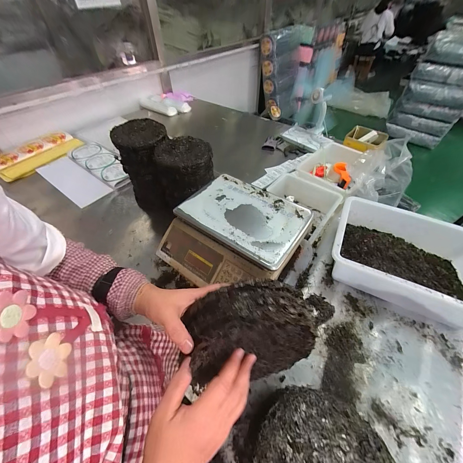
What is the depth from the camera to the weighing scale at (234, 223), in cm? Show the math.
Opposite edges: (173, 210), (290, 260)
Actual span across the line of sight: about 35.0 cm
Span in the image = sqrt((290 - 173)^2 + (260 - 210)^2) = 127 px
Focal length: about 220 px
Depth = focal length * actual span / span in the image = 220 * 35.0 / 127 = 60.6 cm
